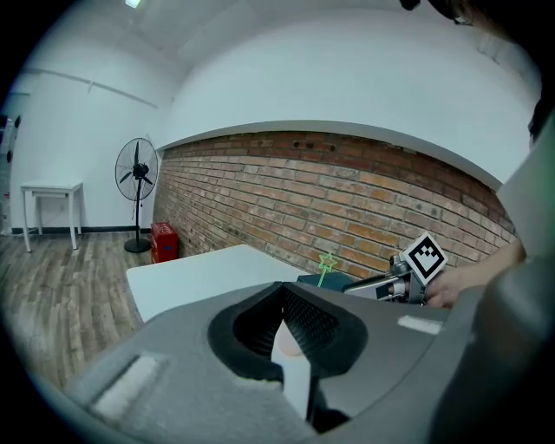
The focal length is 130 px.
From the camera, the surface at 218,183 is more distant than the surface at 231,284 by 504 millimetres.
The distance from the camera to the surface at 235,191 is 821 millimetres.
Seen from the camera, the surface at 338,110 lies at a depth of 415 millimetres.
The distance from the surface at 225,207 to the surface at 338,110 is 834 millimetres.
Between the surface at 225,207 and the surface at 277,135, the object deeper in the scene is the surface at 225,207.
Along the camera's viewing axis, the surface at 342,224 is 549 millimetres out.
A straight line from the surface at 235,191 to the surface at 231,284 would be 597 millimetres long.
